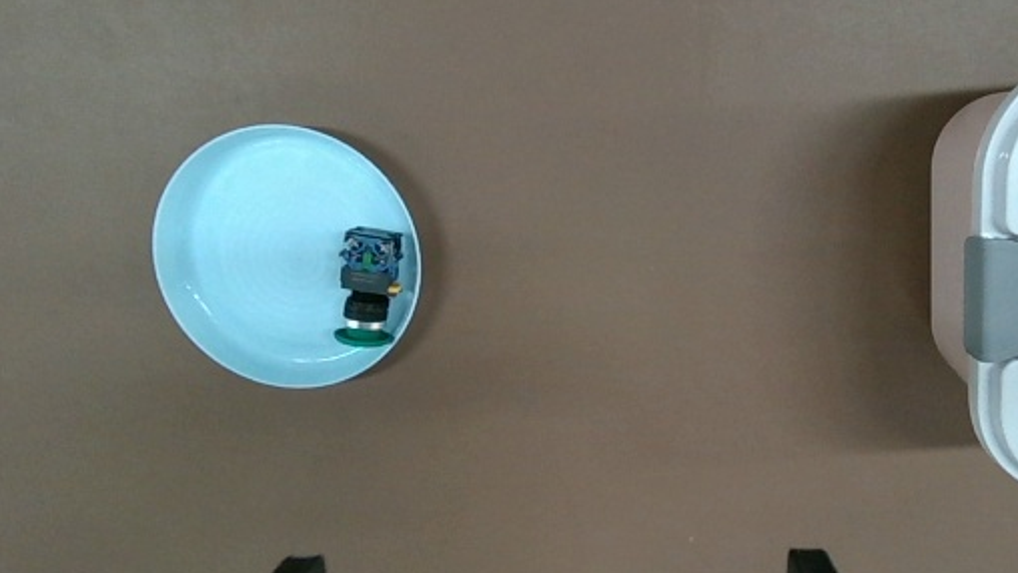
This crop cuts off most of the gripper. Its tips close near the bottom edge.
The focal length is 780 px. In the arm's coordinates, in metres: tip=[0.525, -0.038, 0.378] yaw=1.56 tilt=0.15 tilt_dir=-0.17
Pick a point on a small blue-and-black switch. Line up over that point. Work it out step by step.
Small blue-and-black switch: pixel (369, 279)
Where the gripper would land: (609, 231)
Gap right in the picture ≈ -0.160 m
Gap up in the picture ≈ -0.024 m
Picture right, in the arm's axes = (cos(yaw), sin(yaw)) = (cos(1.56), sin(1.56)) = (0.011, 1.000)
Picture up, in the arm's axes = (-sin(yaw), cos(yaw)) = (-1.000, 0.011)
Move = gap right × picture right + gap up × picture up = -0.160 × (0.011, 1.000) + (-0.024) × (-1.000, 0.011) = (0.022, -0.160) m
New position = tip + move = (0.525, -0.038) + (0.022, -0.160) = (0.547, -0.198) m
Length of the move = √(0.022² + (-0.160)²) = 0.162 m
Lined up before the move (within 0.02 m)? 0.162 ≥ 0.02, so no
